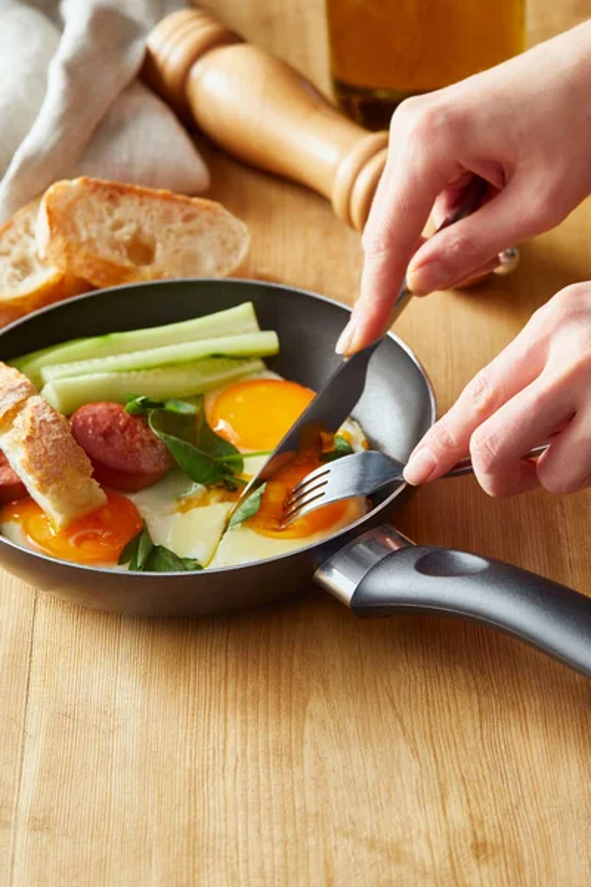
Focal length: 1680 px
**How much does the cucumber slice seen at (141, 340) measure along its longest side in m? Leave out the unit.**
0.115

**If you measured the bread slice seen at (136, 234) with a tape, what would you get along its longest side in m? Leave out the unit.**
0.108

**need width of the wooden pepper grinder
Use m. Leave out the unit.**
0.058

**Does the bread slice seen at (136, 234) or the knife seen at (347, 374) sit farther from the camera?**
bread slice

